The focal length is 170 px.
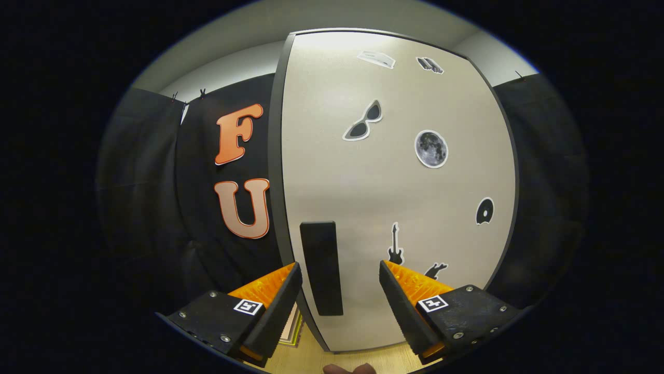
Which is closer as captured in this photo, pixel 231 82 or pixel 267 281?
pixel 267 281

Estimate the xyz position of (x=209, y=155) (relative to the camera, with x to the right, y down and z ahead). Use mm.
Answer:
(-608, -212, 626)

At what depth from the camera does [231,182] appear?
2.082ft

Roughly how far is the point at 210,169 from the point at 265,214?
1.241ft

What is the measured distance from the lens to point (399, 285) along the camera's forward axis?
10.0 centimetres

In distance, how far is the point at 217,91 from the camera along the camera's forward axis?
0.62m

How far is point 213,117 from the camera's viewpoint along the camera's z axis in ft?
2.04

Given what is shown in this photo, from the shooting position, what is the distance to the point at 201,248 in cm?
61.9

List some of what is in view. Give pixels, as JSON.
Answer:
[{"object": "shoe cabinet door", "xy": [394, 182]}, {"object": "dark upright bar handle", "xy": [322, 267]}]

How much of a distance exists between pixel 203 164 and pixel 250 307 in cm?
85.1

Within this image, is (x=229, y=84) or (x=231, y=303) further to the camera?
(x=229, y=84)

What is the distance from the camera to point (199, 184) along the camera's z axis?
2.047 ft

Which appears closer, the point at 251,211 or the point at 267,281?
the point at 267,281

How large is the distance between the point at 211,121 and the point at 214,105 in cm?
12.5

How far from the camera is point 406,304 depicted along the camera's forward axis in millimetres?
75

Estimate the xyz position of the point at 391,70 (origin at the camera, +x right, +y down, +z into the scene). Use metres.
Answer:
(0.065, -0.167, 0.141)

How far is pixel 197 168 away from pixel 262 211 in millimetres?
445

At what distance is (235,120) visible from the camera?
2.050ft
